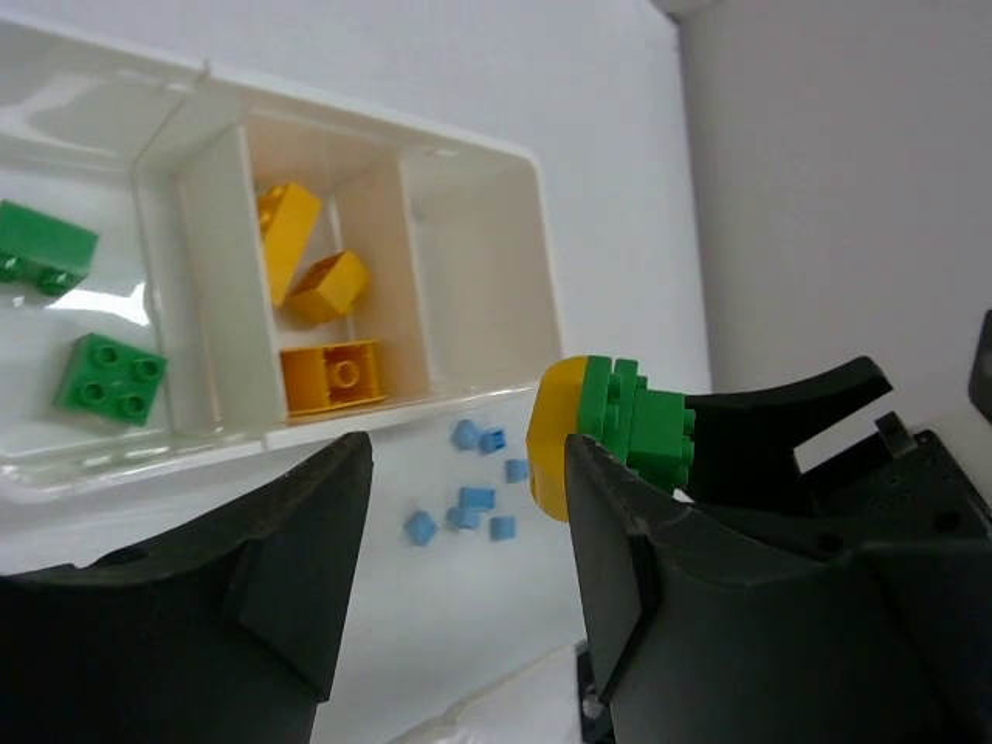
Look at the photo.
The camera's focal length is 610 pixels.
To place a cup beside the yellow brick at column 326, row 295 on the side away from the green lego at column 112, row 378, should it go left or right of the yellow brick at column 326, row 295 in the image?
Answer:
right
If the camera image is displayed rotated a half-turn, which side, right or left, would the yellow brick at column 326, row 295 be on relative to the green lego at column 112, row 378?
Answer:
left
